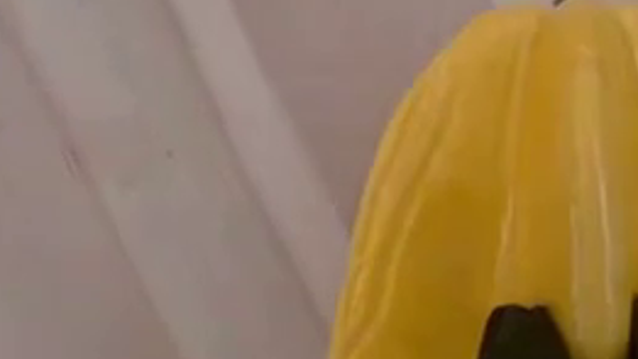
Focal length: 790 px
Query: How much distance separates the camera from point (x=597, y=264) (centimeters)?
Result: 9.1 centimetres.
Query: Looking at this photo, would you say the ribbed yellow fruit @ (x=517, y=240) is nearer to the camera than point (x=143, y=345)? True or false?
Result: True.
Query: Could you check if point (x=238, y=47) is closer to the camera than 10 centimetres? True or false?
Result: False.
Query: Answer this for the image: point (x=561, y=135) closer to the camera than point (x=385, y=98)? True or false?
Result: True.
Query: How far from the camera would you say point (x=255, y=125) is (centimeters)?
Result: 16.6 centimetres.
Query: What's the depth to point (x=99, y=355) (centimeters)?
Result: 17.9 centimetres.
